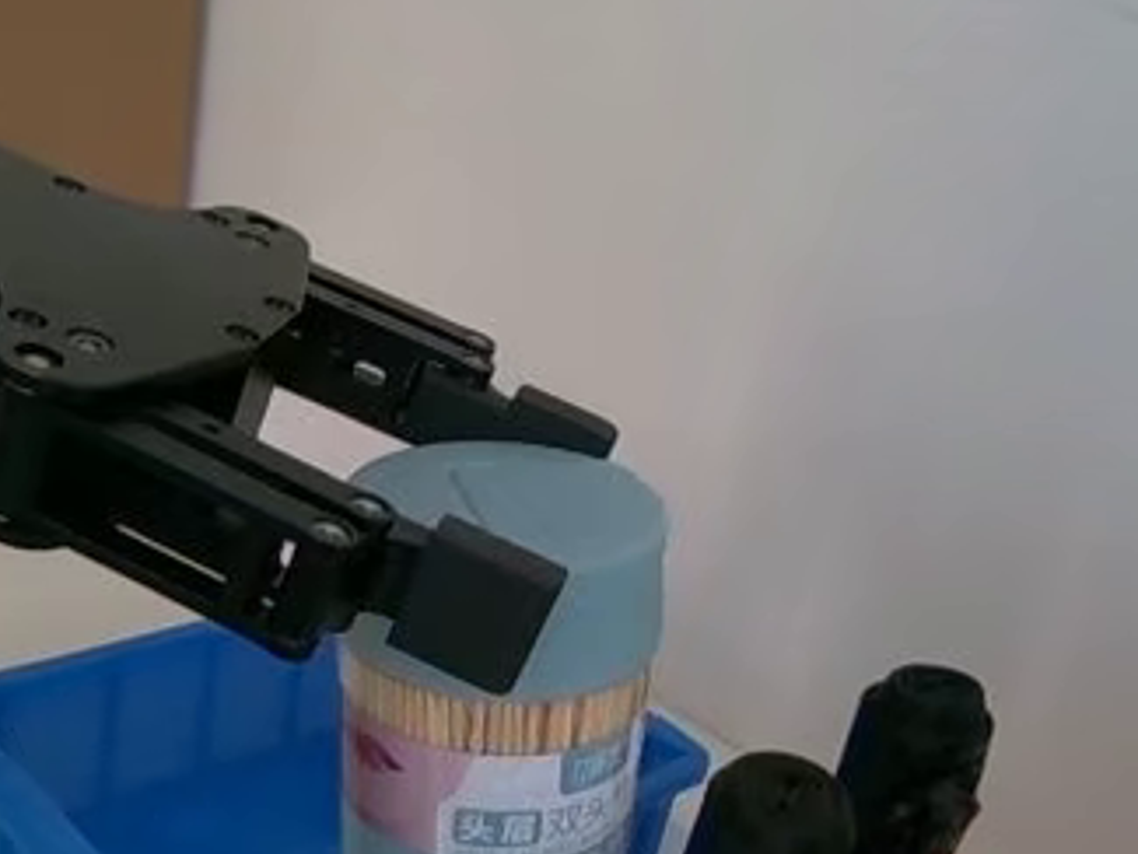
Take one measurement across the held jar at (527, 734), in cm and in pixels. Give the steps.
True span ≈ 4.3 cm
Endpoints: (344, 718), (638, 744)
Span in pixels = √((638 - 344)² + (744 - 718)²) = 295 px
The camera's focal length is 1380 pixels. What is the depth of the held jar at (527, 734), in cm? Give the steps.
Distance from the camera = focal length · true span / span in pixels = 1380 · 4.3 / 295 = 20.1 cm
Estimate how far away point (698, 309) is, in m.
0.638
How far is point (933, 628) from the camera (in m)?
0.580
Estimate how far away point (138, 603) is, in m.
0.691
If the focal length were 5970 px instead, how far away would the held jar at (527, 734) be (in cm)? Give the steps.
Distance from the camera = focal length · true span / span in pixels = 5970 · 4.3 / 295 = 87.0 cm
